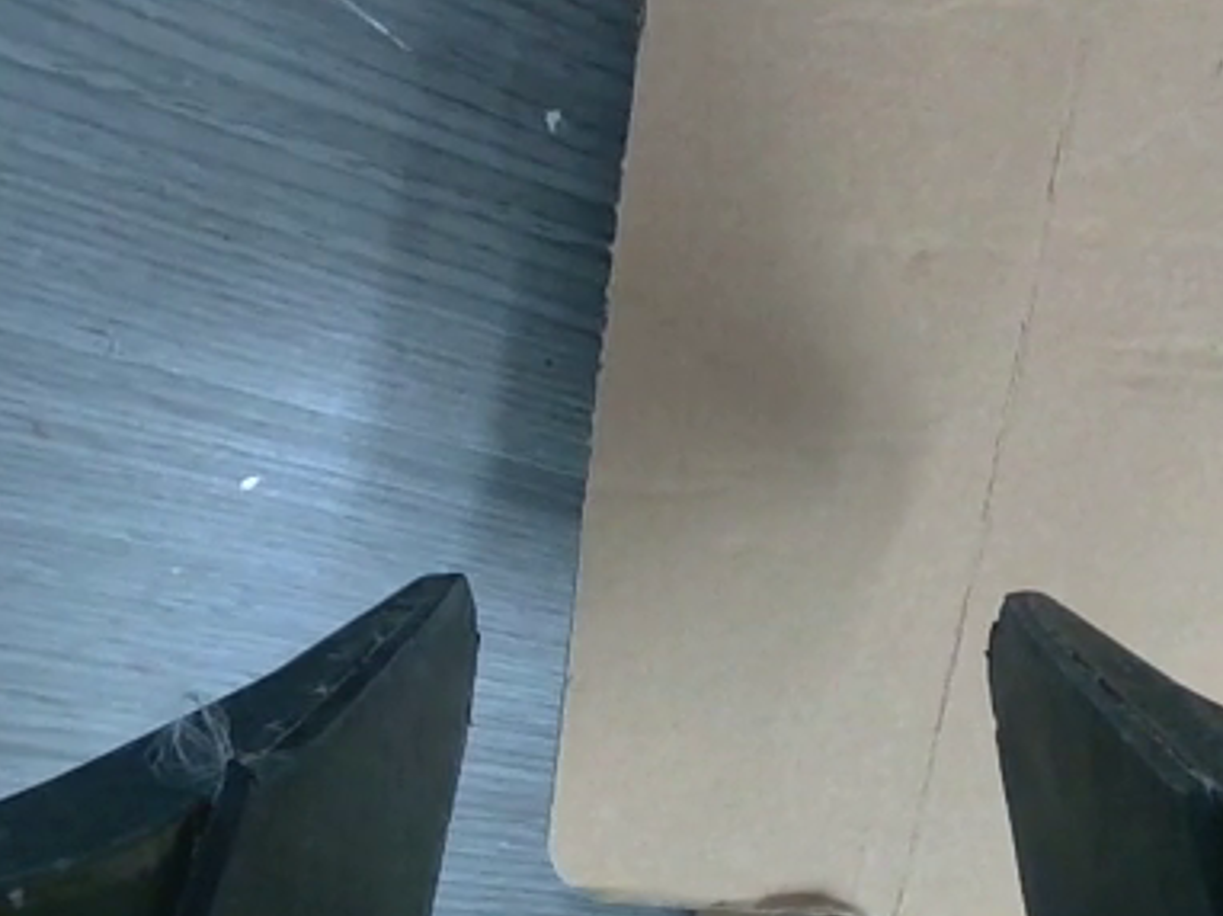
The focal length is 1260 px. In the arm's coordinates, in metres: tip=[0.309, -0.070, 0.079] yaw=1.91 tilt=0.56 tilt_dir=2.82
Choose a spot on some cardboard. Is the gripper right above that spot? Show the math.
Cardboard: pixel (1195, 174)
Going straight down, the gripper lands at: (686, 546)
Error right in the picture: about 0.077 m
Error up in the picture: about 0.041 m
Picture right, in the arm's axes = (cos(yaw), sin(yaw)) = (cos(1.91), sin(1.91)) = (-0.333, 0.943)
Picture up, in the arm's axes = (-sin(yaw), cos(yaw)) = (-0.943, -0.333)
Move = error right * picture right + error up * picture up = 0.077 * (-0.333, 0.943) + 0.041 * (-0.943, -0.333) = (-0.064, 0.059) m
Goal = tip + move = (0.309, -0.070) + (-0.064, 0.059) = (0.245, -0.011) m
Length of the move = sqrt((-0.064)^2 + 0.059^2) = 0.087 m
Lined up (within 0.02 m)? 0.087 >= 0.02, so no
